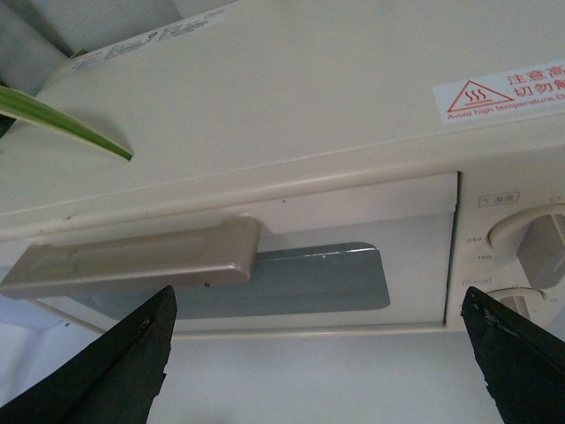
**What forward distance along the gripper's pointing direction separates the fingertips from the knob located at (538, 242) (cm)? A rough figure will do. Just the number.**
4

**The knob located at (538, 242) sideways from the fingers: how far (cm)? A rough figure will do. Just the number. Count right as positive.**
9

